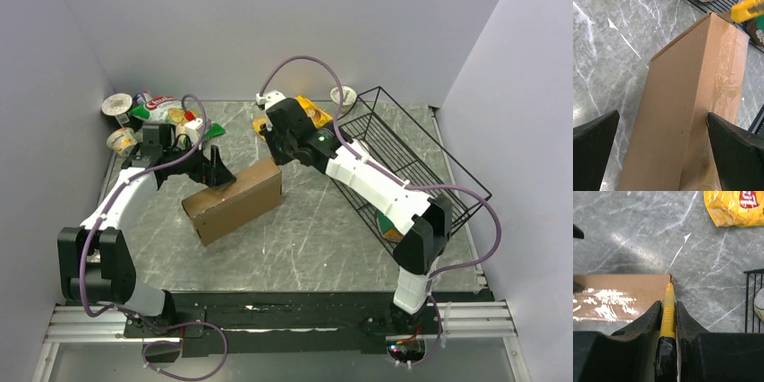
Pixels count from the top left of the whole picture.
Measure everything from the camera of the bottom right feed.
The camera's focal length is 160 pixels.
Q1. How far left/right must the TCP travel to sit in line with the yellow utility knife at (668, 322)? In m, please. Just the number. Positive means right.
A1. 0.002

